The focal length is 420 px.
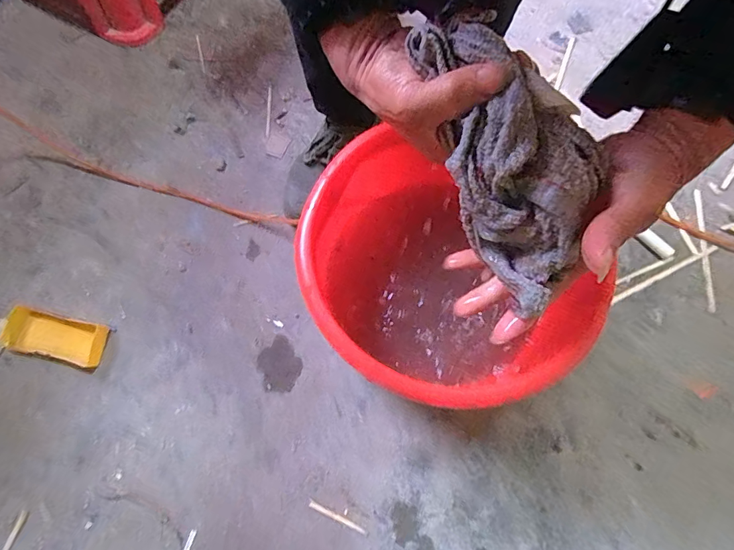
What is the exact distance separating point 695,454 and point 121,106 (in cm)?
115.7

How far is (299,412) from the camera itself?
2.049 feet

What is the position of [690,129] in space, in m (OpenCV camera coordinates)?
(0.214, -0.097, 0.299)

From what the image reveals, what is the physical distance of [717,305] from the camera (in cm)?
73.1

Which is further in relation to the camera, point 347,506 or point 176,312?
point 176,312

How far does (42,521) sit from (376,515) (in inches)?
18.21

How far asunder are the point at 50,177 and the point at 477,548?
36.95 inches

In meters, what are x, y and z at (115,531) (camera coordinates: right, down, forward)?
(-0.348, 0.354, 0.551)

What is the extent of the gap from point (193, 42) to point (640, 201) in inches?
36.82

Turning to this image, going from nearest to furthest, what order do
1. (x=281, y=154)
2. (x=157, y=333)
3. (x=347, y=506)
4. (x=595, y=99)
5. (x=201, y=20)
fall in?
(x=595, y=99) < (x=347, y=506) < (x=157, y=333) < (x=281, y=154) < (x=201, y=20)

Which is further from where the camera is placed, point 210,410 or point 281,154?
point 281,154

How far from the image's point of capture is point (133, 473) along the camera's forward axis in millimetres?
577

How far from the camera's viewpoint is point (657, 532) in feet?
2.00

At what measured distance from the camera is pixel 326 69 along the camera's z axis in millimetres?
580

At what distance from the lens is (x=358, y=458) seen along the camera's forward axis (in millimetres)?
607

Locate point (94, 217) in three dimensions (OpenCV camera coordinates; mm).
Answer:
(-492, -103, 716)

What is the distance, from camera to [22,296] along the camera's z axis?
64.9 centimetres

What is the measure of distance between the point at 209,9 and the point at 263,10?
0.401ft

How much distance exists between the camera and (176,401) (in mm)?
617

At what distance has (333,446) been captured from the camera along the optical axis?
610mm

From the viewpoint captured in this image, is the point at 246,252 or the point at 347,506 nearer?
the point at 347,506

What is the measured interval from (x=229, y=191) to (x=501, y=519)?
670 mm

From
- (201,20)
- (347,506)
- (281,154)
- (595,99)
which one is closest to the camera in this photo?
(595,99)
